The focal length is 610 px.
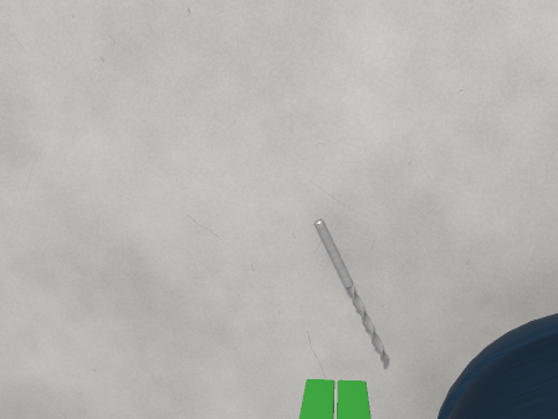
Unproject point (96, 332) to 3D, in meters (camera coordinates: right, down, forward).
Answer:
(-0.069, 0.046, 0.236)

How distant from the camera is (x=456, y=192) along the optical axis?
196 millimetres

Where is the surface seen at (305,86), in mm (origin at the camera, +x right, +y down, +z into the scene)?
(8, -39, 192)

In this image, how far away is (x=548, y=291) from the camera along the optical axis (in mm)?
203

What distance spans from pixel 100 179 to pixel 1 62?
0.157ft

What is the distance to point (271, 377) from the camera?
232 mm

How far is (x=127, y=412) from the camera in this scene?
247 mm

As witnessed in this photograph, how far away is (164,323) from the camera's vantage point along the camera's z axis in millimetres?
230

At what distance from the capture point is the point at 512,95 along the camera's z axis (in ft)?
0.599

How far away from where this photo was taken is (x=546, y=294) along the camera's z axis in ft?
0.668

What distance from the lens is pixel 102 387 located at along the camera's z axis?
0.244 metres

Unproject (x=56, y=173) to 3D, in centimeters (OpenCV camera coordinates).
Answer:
(-7.6, -1.2, 21.5)

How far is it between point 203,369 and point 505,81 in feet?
0.492

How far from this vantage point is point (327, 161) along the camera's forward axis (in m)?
0.199
